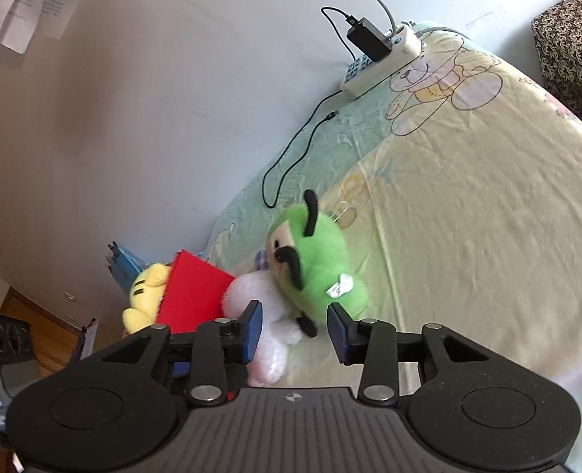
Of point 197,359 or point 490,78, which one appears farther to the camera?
point 490,78

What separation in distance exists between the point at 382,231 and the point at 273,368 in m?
0.16

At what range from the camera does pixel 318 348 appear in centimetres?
25.9

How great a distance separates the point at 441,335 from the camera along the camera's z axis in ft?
0.26

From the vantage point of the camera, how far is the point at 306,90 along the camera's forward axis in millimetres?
592

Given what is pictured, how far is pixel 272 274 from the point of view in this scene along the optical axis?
0.31m

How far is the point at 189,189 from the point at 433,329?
2.699 ft

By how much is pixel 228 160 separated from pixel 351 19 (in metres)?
0.48

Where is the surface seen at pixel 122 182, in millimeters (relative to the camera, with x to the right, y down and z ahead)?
(-525, -167, 806)

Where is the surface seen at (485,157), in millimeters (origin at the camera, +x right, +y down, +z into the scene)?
(162, -66, 201)

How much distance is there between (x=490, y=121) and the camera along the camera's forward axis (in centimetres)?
20.9

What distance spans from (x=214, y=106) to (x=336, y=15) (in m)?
0.34

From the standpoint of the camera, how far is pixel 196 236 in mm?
952

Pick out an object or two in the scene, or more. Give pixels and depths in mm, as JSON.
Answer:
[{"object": "green toy", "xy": [325, 263], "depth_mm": 229}, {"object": "bed", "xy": [471, 199], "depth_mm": 199}]

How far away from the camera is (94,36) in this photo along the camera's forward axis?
470 millimetres

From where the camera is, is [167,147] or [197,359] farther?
[167,147]

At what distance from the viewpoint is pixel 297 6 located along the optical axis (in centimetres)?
45.3

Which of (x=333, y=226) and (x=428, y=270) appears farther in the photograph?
(x=333, y=226)
